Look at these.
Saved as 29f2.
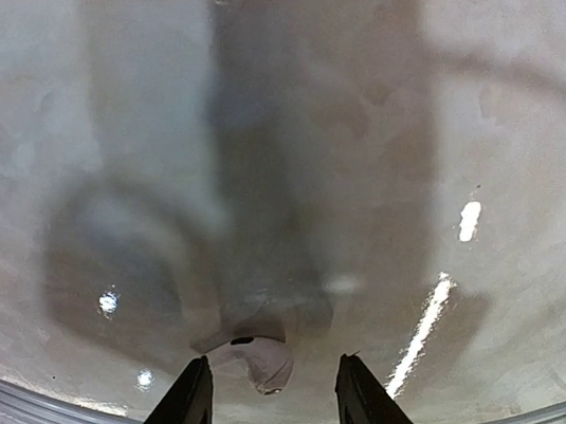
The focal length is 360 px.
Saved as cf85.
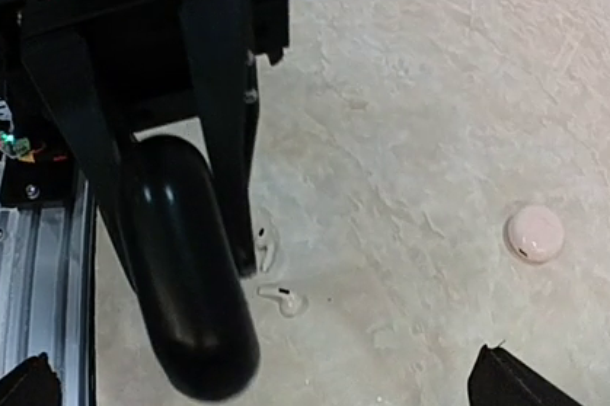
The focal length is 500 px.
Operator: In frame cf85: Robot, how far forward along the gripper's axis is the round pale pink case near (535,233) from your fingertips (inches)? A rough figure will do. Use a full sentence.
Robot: The along-axis distance from the fingertips to the round pale pink case near (535,233) works out to 9 inches.
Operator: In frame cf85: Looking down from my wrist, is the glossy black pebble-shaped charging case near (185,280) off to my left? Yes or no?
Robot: yes
